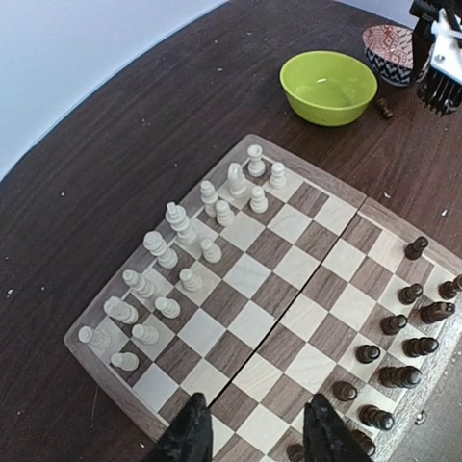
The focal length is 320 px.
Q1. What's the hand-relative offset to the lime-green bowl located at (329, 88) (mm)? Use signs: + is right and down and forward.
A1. [91, -109, 360]

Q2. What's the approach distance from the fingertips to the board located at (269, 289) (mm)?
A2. 163

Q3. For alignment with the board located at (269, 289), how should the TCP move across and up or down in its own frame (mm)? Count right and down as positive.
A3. [9, 60]

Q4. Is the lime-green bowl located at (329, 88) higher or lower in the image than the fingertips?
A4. higher

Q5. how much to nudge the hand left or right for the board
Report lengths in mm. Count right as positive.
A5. 9

